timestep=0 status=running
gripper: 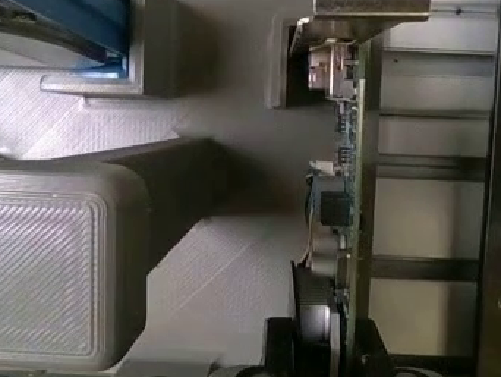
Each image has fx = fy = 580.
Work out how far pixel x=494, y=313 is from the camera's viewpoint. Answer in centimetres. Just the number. 20.6
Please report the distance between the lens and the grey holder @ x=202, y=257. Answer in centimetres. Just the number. 22.8
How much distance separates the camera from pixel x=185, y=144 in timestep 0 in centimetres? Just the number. 19.0
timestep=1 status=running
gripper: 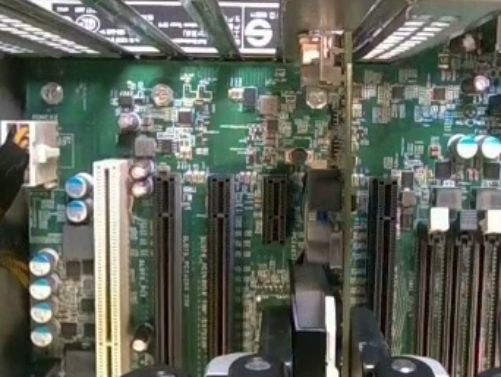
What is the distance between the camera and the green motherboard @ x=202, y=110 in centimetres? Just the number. 22.1
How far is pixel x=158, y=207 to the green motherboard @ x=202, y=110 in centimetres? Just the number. 4.0
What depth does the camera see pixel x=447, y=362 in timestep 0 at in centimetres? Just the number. 22.9
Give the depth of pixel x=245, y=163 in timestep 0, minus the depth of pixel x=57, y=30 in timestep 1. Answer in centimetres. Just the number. 6.5
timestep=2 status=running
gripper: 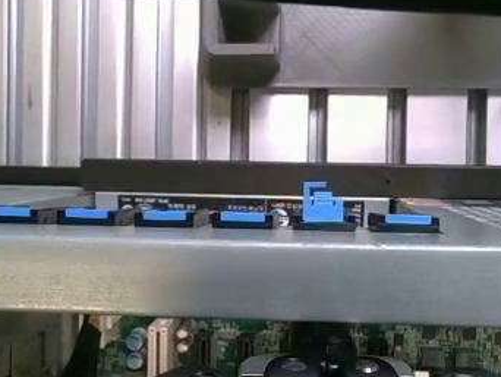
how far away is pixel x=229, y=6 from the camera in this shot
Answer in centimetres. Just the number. 26.2
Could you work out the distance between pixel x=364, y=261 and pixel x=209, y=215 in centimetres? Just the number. 5.0
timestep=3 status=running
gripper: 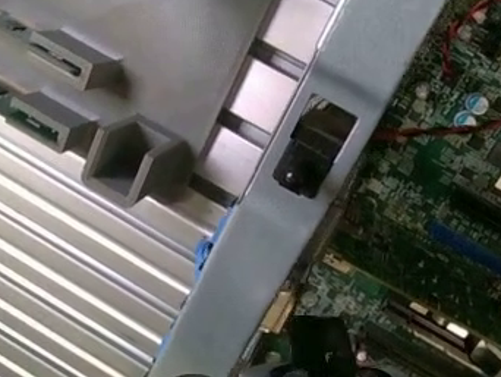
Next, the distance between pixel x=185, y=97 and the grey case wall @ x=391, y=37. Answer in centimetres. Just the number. 20.8
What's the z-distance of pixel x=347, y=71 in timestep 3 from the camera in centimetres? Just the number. 10.8
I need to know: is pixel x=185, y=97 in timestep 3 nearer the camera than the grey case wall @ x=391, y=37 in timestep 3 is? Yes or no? No.
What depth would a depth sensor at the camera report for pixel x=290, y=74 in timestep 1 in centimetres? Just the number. 21.8
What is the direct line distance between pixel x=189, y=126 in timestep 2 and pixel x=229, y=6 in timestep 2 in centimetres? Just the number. 6.8
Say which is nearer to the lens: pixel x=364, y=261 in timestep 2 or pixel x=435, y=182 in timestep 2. pixel x=364, y=261 in timestep 2
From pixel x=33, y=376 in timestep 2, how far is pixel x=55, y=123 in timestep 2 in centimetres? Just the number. 13.0
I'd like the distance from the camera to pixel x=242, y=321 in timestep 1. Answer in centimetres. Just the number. 22.8
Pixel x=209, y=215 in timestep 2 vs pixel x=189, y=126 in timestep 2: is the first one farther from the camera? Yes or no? No.
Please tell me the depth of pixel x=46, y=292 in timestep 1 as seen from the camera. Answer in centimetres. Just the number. 22.2
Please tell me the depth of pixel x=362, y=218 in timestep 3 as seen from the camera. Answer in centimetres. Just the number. 23.8
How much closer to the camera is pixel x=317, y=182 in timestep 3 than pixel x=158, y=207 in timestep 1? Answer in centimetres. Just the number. 10.2
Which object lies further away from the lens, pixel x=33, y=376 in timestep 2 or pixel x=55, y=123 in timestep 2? pixel x=55, y=123 in timestep 2
